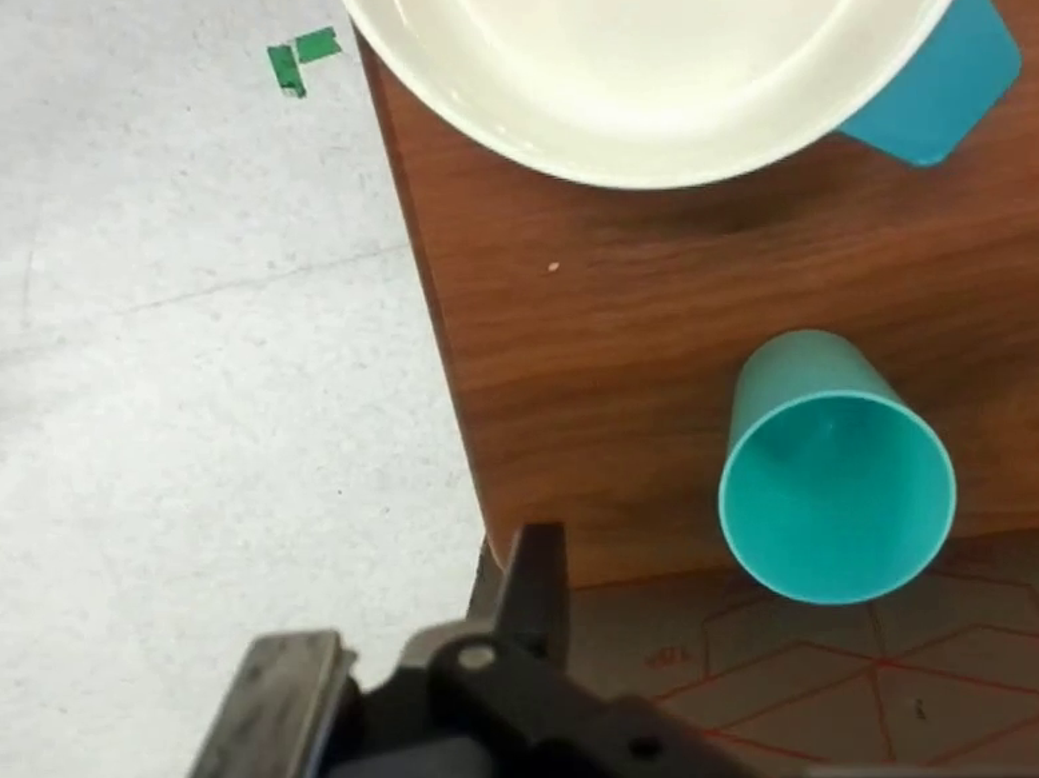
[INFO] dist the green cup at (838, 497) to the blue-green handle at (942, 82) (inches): 4.1
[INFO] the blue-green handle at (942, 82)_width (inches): 0.7
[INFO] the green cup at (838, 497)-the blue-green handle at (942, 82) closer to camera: blue-green handle
